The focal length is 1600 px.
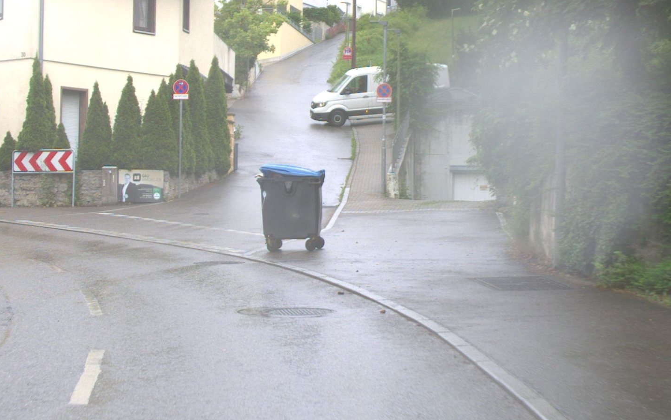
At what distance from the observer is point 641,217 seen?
18819 mm

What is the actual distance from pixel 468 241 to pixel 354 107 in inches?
1547

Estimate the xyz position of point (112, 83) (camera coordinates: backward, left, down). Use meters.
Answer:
(-42.44, 5.92, -3.34)

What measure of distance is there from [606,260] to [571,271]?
115cm

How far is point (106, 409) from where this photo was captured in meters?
10.3

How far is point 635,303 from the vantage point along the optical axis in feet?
56.5

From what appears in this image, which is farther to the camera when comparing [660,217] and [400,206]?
[400,206]

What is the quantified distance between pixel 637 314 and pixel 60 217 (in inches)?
928

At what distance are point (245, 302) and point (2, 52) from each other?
95.5ft

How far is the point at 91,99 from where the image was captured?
4588 cm

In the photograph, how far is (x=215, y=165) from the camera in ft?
145

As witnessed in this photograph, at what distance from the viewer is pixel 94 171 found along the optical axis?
138 feet

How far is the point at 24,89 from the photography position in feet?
147

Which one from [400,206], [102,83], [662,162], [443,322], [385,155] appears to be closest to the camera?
[443,322]

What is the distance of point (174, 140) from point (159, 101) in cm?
593

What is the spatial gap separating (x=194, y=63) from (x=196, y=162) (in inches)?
114

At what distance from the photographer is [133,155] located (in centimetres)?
4202

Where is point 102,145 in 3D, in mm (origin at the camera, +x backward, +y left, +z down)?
(-42034, 6138, -1688)

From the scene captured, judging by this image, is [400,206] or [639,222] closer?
[639,222]

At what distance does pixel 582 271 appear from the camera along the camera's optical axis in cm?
2050

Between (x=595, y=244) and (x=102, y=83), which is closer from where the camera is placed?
(x=595, y=244)

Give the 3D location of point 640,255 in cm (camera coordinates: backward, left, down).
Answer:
(-1901, -361, 53)

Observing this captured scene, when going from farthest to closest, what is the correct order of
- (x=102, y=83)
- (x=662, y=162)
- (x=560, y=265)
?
1. (x=102, y=83)
2. (x=560, y=265)
3. (x=662, y=162)
